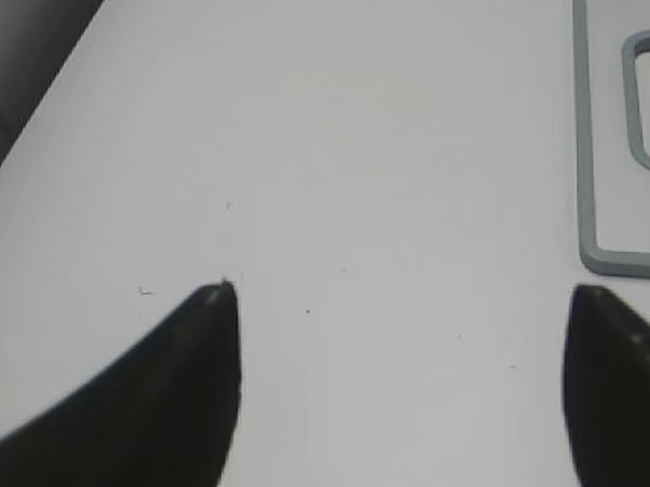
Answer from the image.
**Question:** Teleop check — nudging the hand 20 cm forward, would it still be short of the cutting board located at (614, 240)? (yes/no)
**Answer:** yes

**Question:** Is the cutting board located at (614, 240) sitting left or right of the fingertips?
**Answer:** right

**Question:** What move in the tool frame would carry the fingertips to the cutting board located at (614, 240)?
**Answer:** right: 11.2 cm / down: 11.0 cm / forward: 24.2 cm

